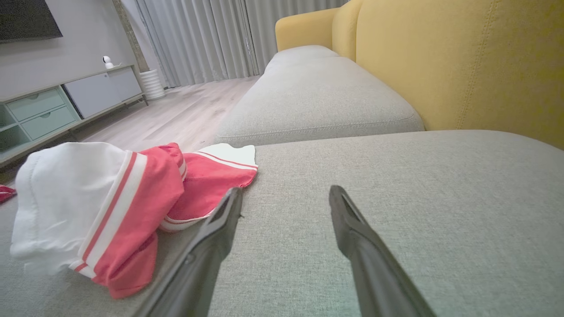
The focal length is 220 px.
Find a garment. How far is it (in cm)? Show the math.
Pixel: (109, 207)
Edge pixels: (133, 293), (134, 151)
Size in pixels = sqrt((134 - 133)**2 + (293 - 151)**2) = 142 px
Real size ~ 11.8 cm
Distance from the camera = focal length * real size / size in pixels = 220 * 11.8 / 142 = 18.3 cm
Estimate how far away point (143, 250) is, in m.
0.174
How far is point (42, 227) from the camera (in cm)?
15.8
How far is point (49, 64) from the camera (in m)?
1.887
